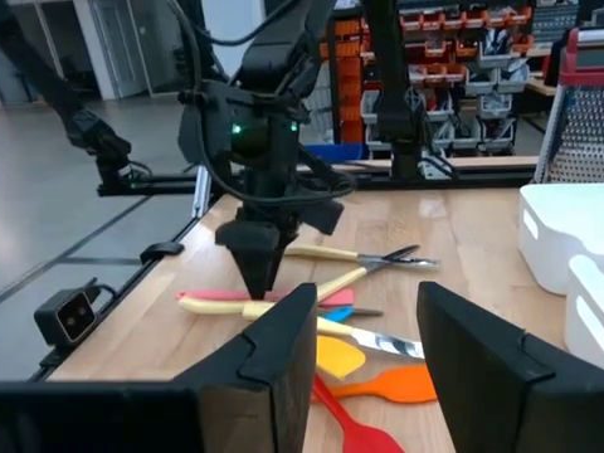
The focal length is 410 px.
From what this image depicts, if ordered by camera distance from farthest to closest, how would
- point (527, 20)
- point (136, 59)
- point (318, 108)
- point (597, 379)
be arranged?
1. point (136, 59)
2. point (318, 108)
3. point (527, 20)
4. point (597, 379)

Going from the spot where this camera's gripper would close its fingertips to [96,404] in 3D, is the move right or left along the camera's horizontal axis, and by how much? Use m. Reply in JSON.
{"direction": "left", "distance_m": 0.035}

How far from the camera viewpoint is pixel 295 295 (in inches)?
3.76

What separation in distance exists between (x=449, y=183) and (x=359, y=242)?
26.6cm

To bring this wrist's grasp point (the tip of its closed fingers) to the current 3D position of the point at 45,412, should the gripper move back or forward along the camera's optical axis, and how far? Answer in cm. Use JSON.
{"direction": "back", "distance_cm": 7.2}

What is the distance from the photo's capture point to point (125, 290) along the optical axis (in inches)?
22.30

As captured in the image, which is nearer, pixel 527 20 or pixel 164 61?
pixel 527 20

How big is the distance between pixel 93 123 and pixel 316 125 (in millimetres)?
2637

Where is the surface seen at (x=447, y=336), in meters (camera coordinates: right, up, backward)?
(0.030, -0.023, -0.083)

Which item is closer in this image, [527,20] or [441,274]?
[441,274]

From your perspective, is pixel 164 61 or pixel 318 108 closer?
pixel 318 108

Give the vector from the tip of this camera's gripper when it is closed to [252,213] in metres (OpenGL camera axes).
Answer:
(-0.067, 0.033, -0.304)

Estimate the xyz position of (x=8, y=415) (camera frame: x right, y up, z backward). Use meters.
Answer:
(-0.026, -0.017, -0.037)

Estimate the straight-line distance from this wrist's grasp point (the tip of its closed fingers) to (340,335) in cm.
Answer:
30.4

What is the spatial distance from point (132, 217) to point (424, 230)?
3206 mm

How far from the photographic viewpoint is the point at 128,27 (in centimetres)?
590.9

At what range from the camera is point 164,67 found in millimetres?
6215

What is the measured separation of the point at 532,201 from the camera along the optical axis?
48.0 cm

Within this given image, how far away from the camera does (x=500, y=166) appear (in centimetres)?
80.8

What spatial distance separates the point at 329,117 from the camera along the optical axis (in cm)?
322.8

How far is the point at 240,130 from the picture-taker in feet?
1.231

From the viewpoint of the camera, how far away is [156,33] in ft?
19.787

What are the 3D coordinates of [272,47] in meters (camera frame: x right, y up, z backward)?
(-0.029, 0.179, -0.410)

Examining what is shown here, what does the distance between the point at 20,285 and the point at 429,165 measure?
2.704 meters

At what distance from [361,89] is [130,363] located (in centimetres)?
246.6

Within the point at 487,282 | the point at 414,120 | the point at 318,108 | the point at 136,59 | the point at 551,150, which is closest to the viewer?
the point at 487,282

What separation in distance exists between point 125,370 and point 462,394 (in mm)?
422
